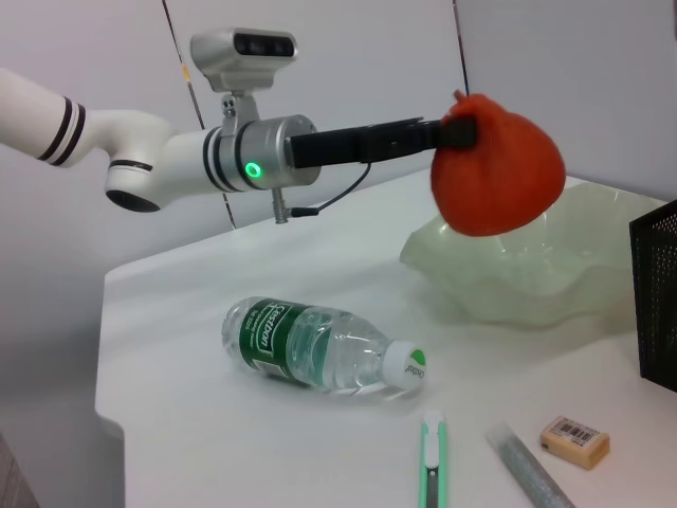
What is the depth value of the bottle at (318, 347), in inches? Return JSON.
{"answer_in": 18.4}
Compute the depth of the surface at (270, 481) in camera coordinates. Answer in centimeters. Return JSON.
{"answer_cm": 40.9}
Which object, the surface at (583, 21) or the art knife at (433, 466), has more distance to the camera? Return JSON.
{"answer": "surface at (583, 21)"}
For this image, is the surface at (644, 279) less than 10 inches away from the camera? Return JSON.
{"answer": false}
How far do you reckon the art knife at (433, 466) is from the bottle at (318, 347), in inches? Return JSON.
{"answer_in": 5.1}
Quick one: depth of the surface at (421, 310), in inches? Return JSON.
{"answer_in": 22.8}
